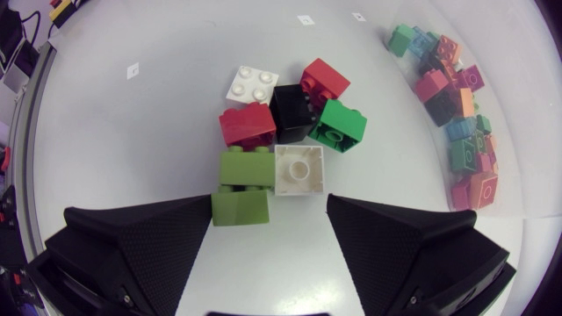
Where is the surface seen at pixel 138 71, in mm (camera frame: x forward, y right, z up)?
(160, -139, 79)

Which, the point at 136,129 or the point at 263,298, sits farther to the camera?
the point at 136,129

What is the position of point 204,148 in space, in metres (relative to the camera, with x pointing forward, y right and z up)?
(0.145, -0.052, -0.001)

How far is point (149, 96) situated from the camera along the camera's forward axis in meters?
0.154

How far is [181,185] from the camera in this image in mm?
136

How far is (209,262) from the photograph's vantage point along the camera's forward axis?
122 mm

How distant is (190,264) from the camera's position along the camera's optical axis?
0.078 meters

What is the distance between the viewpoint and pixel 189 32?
17.8cm

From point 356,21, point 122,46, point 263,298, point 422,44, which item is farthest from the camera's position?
point 356,21

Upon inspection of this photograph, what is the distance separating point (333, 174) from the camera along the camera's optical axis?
14.7 cm

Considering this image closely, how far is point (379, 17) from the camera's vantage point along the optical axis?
216 millimetres

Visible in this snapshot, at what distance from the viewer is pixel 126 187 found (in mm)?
130

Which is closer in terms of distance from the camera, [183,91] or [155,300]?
[155,300]

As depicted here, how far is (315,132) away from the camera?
0.147 meters

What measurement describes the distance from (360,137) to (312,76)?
5.4 cm

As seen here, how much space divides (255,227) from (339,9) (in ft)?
0.896

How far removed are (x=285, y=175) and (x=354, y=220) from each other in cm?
5.5

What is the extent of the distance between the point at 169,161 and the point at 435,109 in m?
0.253

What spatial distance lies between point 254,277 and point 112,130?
176 mm

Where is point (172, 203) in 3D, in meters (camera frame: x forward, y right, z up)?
(0.072, -0.041, -0.023)

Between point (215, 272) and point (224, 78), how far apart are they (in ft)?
0.514

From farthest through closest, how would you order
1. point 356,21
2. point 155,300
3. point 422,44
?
point 356,21
point 422,44
point 155,300

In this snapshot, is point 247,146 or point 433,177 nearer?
point 247,146
